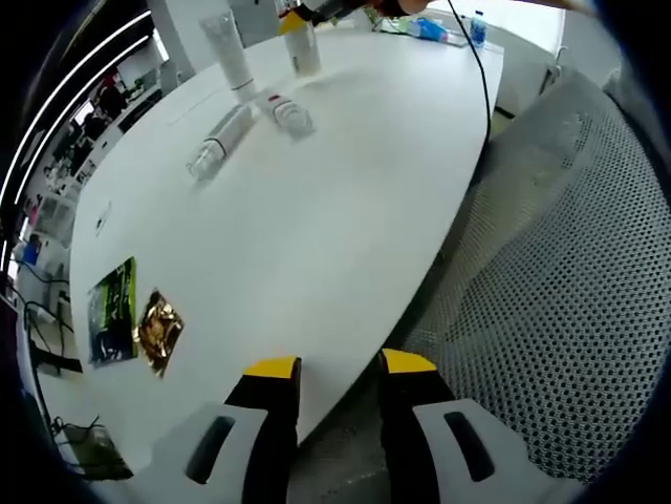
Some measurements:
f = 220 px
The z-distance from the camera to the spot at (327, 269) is fifteen centimetres.
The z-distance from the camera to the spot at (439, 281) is fifteen centimetres.
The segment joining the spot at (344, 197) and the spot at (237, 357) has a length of fifteen centimetres.
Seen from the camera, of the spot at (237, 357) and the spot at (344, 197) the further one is the spot at (344, 197).
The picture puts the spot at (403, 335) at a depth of thirteen centimetres.
